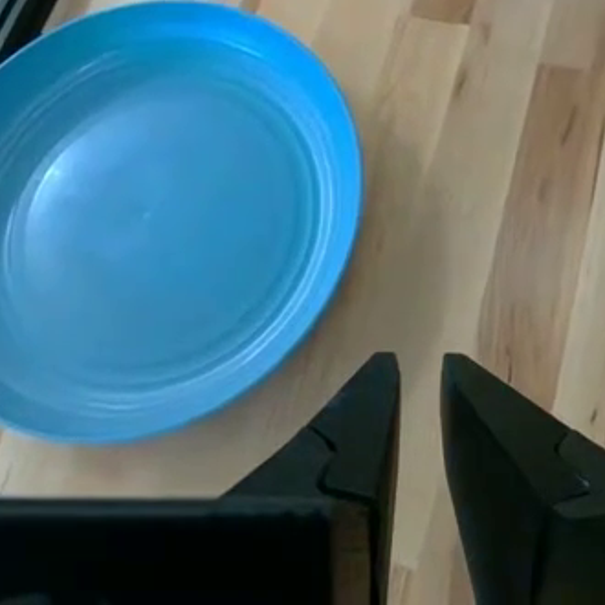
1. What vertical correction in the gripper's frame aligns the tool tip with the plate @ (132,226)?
down: 2.9 cm
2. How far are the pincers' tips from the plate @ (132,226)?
26.9 cm
